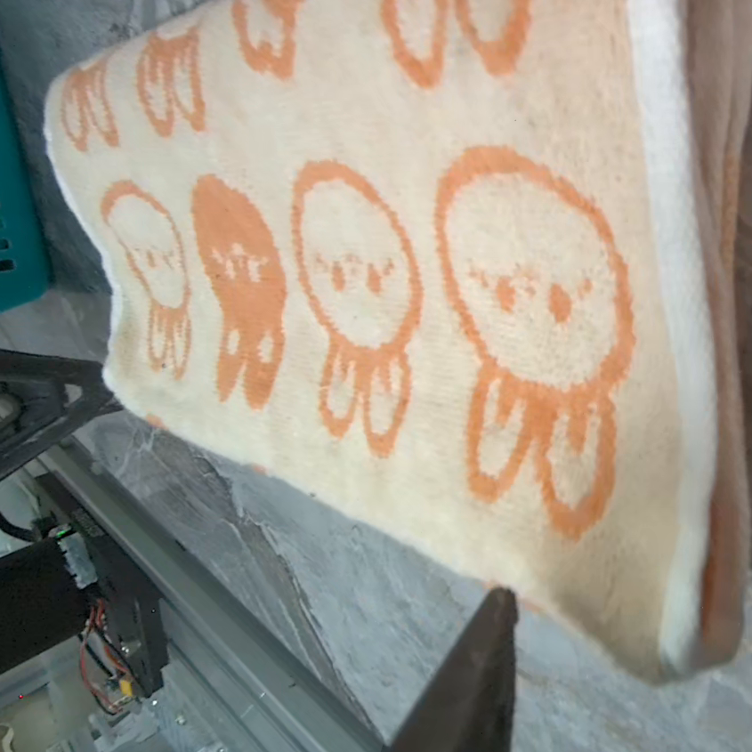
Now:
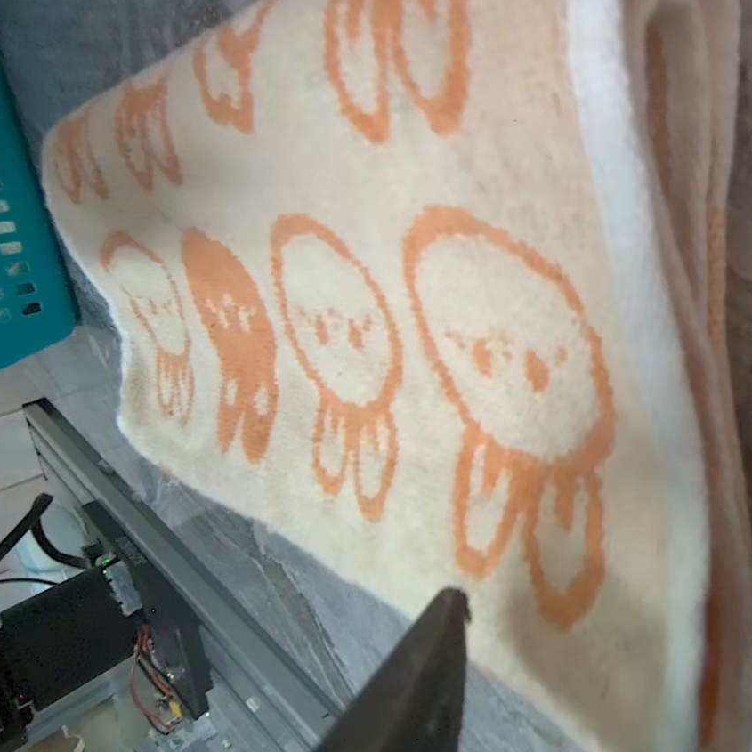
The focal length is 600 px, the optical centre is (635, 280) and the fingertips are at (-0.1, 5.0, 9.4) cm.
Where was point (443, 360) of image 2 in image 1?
[465, 300]
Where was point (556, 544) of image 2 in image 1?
[568, 464]
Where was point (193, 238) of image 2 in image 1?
[207, 186]
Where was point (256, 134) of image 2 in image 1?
[295, 81]
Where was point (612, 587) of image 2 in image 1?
[621, 497]
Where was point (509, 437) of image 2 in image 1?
[526, 369]
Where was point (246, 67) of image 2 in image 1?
[291, 16]
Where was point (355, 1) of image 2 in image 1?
out of view
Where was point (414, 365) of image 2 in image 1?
[433, 306]
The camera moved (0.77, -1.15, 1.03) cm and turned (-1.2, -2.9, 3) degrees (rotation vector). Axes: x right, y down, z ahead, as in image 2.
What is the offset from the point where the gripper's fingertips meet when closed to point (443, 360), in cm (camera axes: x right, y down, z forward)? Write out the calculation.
Same point in image 1: (465, 300)
Lens distortion: small
With the camera's turn undone = (465, 300) rotated by (1.2, 2.9, -3) degrees = (498, 295)
Parallax in y = 295 − 360 = -65 px
Pixels from centre = 295 − 280 = 15 px
Depth = (focal length × move down − pixels from centre × move ahead) / parallax = (600 × (-1.15) − 15 × 1.03) / (-65) = (-690 − 15.45) / (-65) = -705.45 / (-65) = 10.9 cm
Right of the camera = (x − centre x) × depth / focal length = (443 − 635) × 10.9 / 600 = -3.5 cm
Down from the camera = (y − centre y) × depth / focal length = (360 − 280) × 10.9 / 600 = 1.5 cm
Offset = (right, down, depth) − fingertips = (-3.5, 1.5, 10.9) − (-0.1, 5.0, 9.4) = (-3.4, -3.5, 1.5) cm
If I closed now, would that point be between the fingertips? no
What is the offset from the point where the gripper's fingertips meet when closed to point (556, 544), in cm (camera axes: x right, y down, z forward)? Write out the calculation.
Same point in image 1: (568, 464)
Lens distortion: small
With the camera's turn undone = (568, 464) rotated by (1.2, 2.9, -3) degrees = (608, 452)
Parallax in y = 452 − 544 = -92 px
Pixels from centre = 452 − 280 = 172 px
Depth = (focal length × move down − pixels from centre × move ahead) / parallax = (600 × (-1.15) − 172 × 1.03) / (-92) = (-690 − 177.16) / (-92) = -867.16 / (-92) = 9.4 cm
Right of the camera ≈ -1.2 cm
Down from the camera ≈ 3.9 cm
Offset = (right, down, depth) − fingertips = (-1.2, 3.9, 9.4) − (-0.1, 5.0, 9.4) = (-1.1, -1.1, 0.0) cm
If I closed now, would that point be between the fingertips? maybe
